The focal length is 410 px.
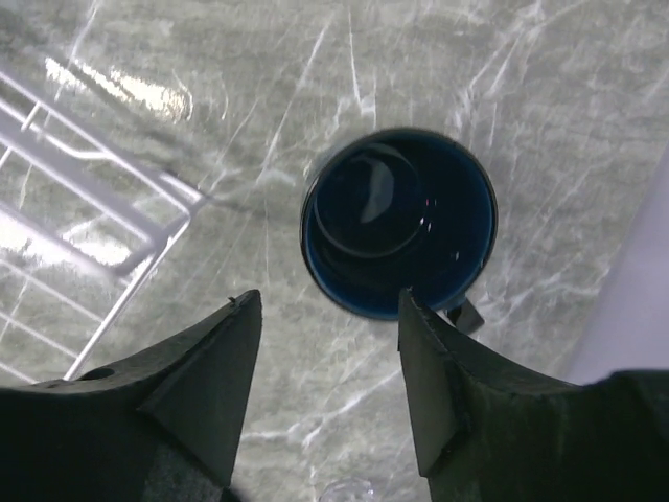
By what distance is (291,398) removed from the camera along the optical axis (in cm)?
29.7

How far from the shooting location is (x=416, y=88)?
0.246m

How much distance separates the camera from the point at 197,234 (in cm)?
25.6

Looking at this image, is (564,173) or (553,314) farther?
(553,314)

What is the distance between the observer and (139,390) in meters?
0.062

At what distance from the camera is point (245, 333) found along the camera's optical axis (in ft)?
0.402

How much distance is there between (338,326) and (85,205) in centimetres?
17.6

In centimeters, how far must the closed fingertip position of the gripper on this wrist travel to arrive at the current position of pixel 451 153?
8.5

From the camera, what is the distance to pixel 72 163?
236 millimetres

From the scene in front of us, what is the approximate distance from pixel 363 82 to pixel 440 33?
0.053m

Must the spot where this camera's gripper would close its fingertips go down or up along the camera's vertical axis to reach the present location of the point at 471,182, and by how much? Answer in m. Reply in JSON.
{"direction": "up", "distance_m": 0.049}

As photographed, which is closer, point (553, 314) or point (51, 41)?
point (51, 41)

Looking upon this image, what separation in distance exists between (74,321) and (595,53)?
371 millimetres

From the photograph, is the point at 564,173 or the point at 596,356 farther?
the point at 596,356

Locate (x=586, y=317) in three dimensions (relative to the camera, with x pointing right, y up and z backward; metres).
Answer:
(0.184, -0.052, -0.307)

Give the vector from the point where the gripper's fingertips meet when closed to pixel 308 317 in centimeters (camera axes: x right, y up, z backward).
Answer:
(-1.8, -2.8, -13.1)

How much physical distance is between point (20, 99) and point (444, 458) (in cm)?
27.4

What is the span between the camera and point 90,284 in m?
0.257

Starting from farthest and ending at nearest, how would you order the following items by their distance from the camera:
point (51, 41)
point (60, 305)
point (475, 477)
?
point (60, 305), point (51, 41), point (475, 477)

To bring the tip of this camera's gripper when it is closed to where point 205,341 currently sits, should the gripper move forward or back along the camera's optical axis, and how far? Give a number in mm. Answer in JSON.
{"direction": "back", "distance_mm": 54}

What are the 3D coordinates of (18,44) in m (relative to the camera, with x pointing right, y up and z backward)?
(-0.173, 0.109, -0.216)

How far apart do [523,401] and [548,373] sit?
317 millimetres

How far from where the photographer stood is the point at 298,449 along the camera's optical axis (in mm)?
310

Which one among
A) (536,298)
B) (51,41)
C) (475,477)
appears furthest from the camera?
(536,298)

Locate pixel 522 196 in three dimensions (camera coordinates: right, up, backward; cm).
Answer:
(12.0, 3.5, -27.4)

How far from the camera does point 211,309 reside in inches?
10.68

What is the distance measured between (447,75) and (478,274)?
5.07 inches
